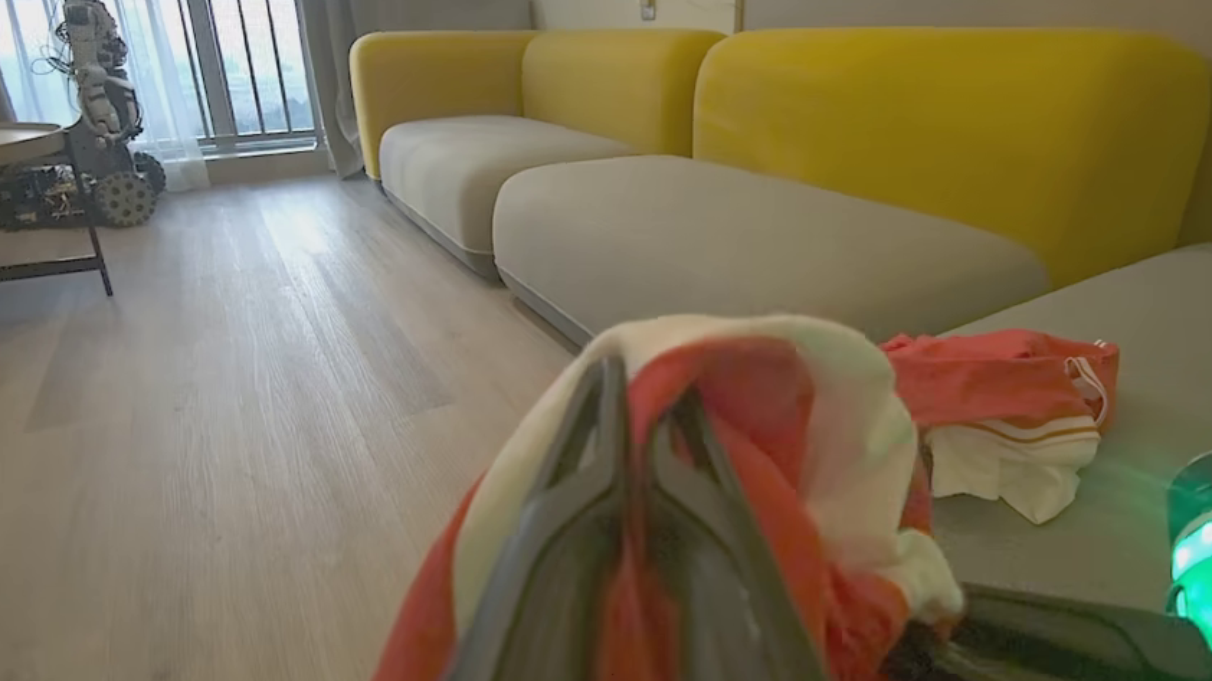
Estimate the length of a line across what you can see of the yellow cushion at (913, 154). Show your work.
Physical span ≈ 113.9 cm
Edge pixels: (694, 151), (1198, 160)
Apparent span = √((1198 − 694)² + (160 − 151)²) = 504 px
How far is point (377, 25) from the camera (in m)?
3.42
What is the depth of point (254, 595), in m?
0.92
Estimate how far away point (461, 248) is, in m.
2.00
